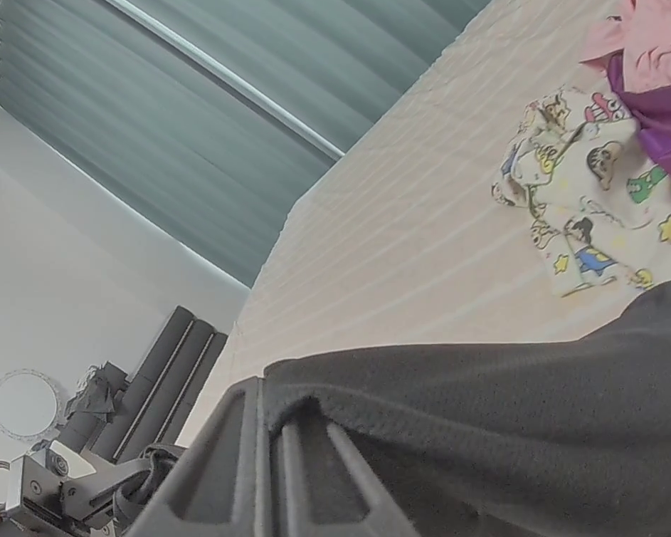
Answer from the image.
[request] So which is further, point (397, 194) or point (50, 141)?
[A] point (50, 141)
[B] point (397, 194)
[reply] A
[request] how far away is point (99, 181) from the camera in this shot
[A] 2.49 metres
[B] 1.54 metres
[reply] A
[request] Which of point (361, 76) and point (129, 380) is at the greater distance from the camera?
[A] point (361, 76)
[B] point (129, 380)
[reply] B
